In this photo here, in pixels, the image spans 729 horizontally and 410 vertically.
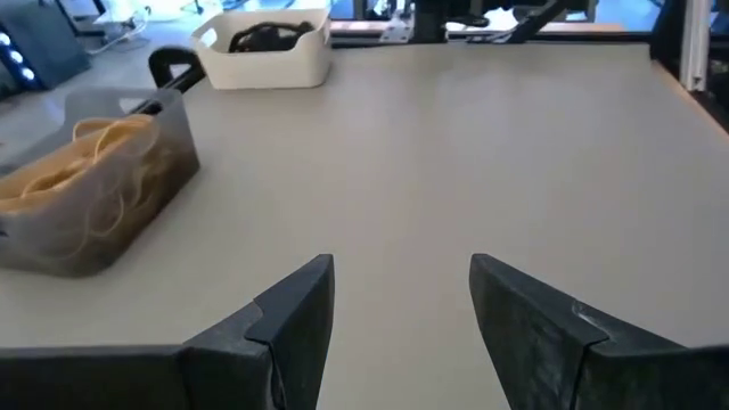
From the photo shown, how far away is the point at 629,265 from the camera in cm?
28.6

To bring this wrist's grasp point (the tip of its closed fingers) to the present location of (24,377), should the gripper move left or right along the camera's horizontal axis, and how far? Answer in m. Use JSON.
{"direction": "left", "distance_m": 0.044}

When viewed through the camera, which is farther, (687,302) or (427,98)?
(427,98)

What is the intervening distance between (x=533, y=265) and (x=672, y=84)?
1.344ft

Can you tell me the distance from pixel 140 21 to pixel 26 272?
4.10 meters

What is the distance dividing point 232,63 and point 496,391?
52.5 centimetres

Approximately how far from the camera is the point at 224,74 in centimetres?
54.8

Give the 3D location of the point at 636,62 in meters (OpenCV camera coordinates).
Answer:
(0.410, -0.224, 0.557)

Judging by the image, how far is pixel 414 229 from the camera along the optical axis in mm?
329

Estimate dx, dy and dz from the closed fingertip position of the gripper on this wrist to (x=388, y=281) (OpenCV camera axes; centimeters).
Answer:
(0.6, 3.8, 17.9)

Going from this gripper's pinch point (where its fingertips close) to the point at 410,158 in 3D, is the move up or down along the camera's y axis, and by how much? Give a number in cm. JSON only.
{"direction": "up", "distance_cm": 7.4}

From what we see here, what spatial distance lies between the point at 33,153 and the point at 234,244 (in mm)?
224

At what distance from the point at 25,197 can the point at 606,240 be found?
0.48m

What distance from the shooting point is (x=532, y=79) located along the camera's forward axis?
53.2 cm

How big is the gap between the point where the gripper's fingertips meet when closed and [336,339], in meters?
0.17

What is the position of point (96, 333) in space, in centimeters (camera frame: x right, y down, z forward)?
(-20.1, 9.2, 27.0)

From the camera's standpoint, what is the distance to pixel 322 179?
39.0 cm

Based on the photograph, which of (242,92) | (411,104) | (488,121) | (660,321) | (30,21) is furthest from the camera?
(30,21)

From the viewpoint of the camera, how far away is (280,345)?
0.204 ft

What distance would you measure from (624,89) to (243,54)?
1.741 ft

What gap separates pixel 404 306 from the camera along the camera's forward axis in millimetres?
271

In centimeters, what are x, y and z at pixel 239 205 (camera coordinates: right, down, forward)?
(-12.8, -0.3, 36.7)

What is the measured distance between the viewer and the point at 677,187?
34.8cm

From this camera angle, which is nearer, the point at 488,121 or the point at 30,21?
the point at 488,121

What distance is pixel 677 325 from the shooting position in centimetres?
24.9

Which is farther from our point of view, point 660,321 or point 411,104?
point 411,104

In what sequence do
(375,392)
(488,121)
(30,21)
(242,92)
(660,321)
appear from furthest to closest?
(30,21) > (242,92) > (488,121) > (660,321) > (375,392)
